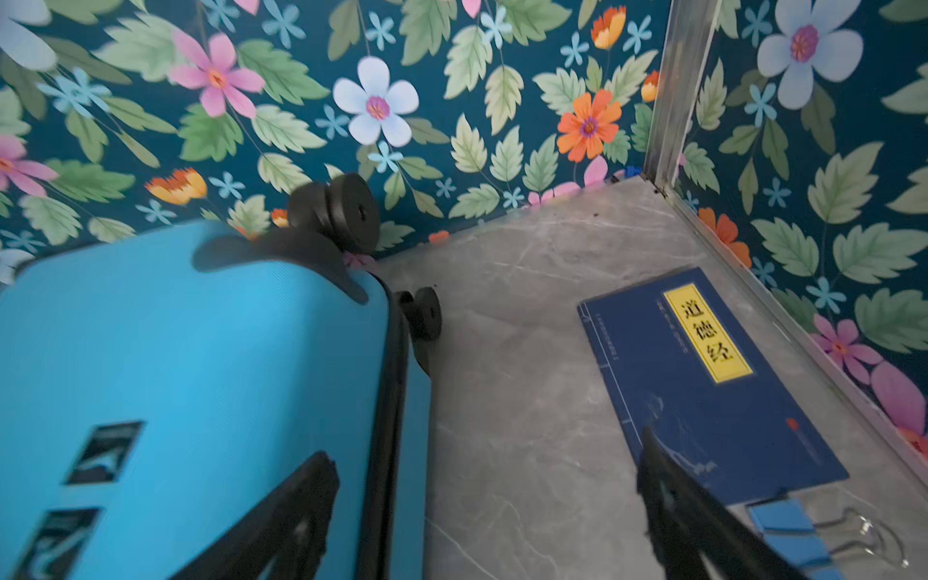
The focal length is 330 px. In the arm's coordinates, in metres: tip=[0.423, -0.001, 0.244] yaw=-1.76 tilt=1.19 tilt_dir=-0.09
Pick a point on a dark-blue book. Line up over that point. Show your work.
Dark-blue book: at (703, 382)
Going straight down, the gripper lands at: (552, 538)
Gap right in the picture ≈ 0.144 m
Gap up in the picture ≈ 0.095 m
Picture right, in the arm's axes = (cos(yaw), sin(yaw)) = (cos(-1.76), sin(-1.76)) = (-0.188, -0.982)
Picture up, in the arm's axes = (-sin(yaw), cos(yaw)) = (0.982, -0.188)
Move = gap right * picture right + gap up * picture up = 0.144 * (-0.188, -0.982) + 0.095 * (0.982, -0.188) = (0.066, -0.159) m
Goal = tip + move = (0.423, -0.001) + (0.066, -0.159) = (0.489, -0.160) m
Distance to move = sqrt(0.066^2 + (-0.159)^2) = 0.172 m
Lined up already (within 0.02 m)? 0.172 >= 0.02, so no
